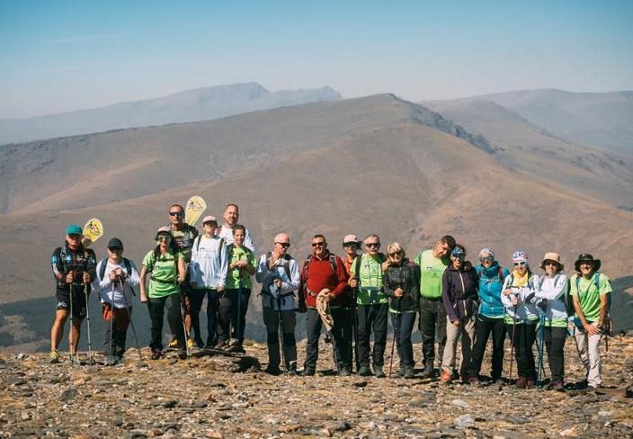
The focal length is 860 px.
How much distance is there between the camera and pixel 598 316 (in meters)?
12.9

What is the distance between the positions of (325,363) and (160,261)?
180 inches

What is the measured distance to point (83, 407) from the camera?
10367 millimetres

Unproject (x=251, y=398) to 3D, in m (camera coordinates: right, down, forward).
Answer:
(-0.87, 2.38, 11.39)

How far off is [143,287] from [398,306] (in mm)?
4012

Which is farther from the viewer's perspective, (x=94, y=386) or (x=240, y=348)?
(x=240, y=348)

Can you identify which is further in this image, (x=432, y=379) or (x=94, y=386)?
(x=432, y=379)

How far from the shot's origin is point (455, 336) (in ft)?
43.9

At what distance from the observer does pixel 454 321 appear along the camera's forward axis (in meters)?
13.2

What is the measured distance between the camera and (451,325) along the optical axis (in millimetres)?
13383

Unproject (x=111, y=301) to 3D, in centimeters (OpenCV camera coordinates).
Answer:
(-317, 127, 1324)

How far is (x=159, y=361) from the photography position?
527 inches

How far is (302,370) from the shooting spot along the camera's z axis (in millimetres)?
14742

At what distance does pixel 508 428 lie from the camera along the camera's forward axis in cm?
1045

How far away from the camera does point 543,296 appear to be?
1285cm

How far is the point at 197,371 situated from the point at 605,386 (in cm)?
654

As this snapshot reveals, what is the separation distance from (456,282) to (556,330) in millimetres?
1665

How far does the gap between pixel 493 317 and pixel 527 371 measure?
1.05 meters

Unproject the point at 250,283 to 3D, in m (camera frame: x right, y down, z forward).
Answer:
(-1.12, 1.09, 14.53)

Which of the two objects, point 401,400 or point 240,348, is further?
point 240,348

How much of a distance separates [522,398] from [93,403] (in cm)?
613
